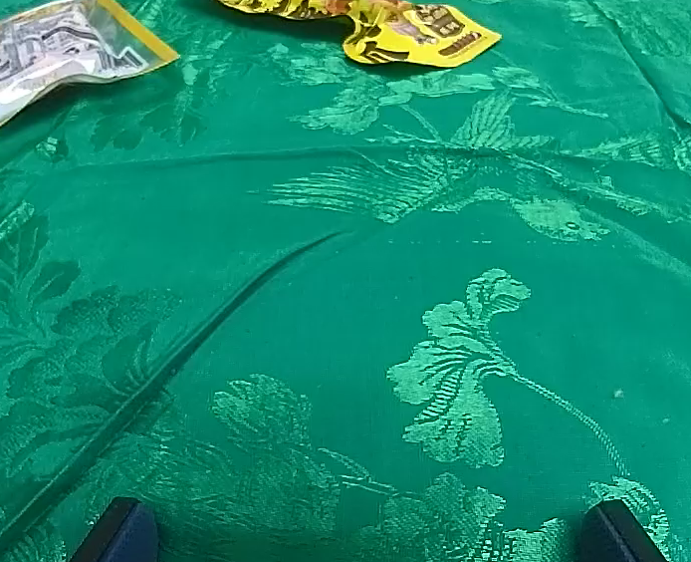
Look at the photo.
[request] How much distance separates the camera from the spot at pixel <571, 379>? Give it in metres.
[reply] Looks like 0.133 m.
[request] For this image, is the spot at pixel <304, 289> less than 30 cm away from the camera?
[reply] yes
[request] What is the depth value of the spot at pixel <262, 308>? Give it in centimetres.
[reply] Approximately 15.1 cm.
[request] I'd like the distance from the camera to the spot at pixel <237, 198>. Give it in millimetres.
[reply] 181 mm, roughly.
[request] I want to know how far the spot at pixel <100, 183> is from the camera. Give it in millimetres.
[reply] It's about 191 mm away.
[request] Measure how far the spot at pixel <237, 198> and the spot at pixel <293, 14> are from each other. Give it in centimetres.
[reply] I get 12.6 cm.
